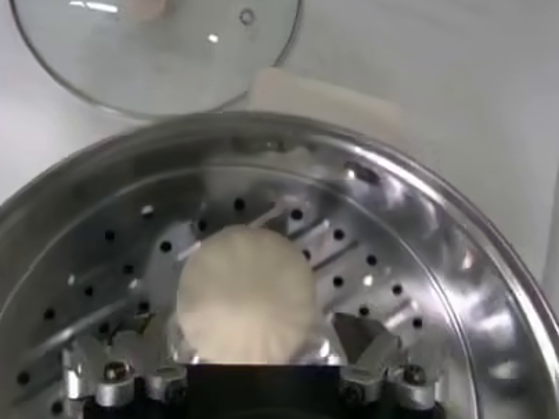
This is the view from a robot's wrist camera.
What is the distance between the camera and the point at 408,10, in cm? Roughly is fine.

I'd estimate 49cm.

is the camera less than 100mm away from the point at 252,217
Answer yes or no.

No.

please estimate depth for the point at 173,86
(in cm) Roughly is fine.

It's roughly 42cm from the lens.

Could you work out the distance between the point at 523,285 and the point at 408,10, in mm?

The distance is about 363mm.

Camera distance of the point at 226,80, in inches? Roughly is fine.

Roughly 17in from the viewpoint.

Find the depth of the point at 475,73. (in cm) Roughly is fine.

Estimated at 49cm.

